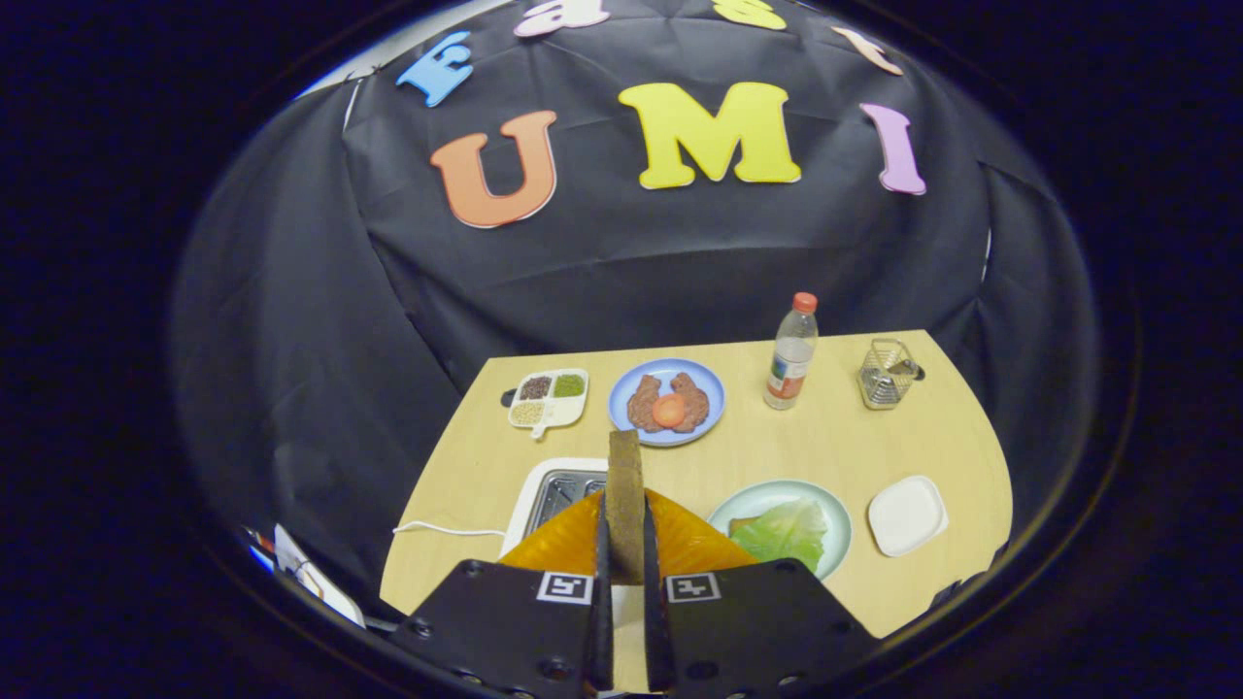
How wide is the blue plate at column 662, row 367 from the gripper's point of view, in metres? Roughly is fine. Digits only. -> 0.21
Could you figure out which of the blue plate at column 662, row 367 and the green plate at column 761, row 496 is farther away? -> blue plate
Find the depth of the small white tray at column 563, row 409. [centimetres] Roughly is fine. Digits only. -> 56
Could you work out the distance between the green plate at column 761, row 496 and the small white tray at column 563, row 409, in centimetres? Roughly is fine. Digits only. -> 38
